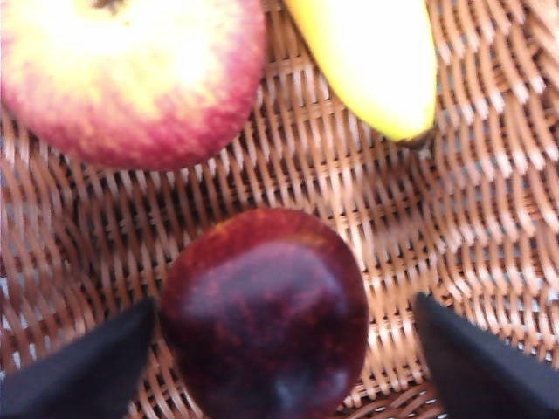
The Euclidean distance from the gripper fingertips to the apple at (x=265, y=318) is 25 mm.
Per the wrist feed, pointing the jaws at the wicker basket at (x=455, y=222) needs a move up.
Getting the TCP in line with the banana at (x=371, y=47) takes 25 mm right and 75 mm up.
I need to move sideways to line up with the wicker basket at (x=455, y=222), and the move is 64 mm right.
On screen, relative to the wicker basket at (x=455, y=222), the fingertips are lower.
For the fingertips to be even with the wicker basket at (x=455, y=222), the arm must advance 36 mm.
